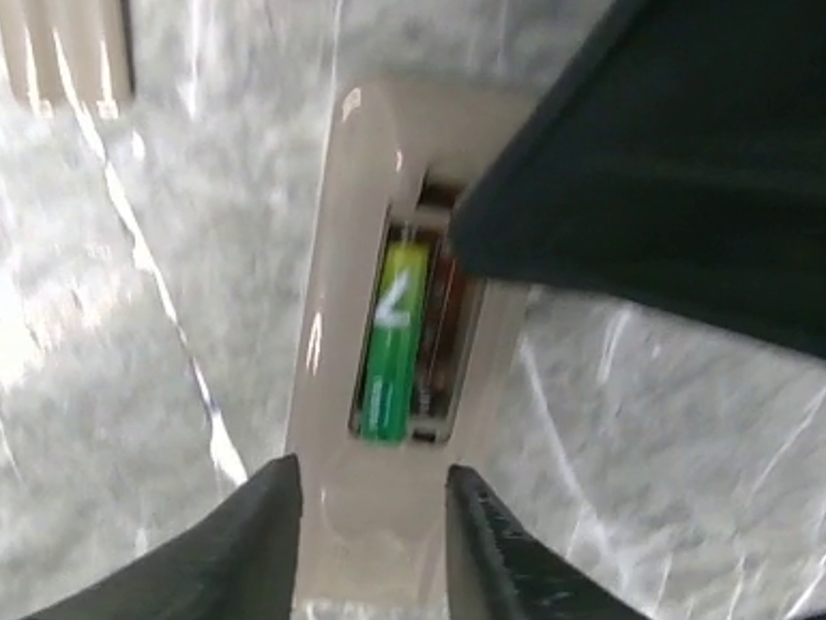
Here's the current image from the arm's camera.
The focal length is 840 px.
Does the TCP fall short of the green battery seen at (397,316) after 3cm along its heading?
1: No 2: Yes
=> 2
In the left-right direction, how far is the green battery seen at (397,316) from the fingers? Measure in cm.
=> right by 0.3cm
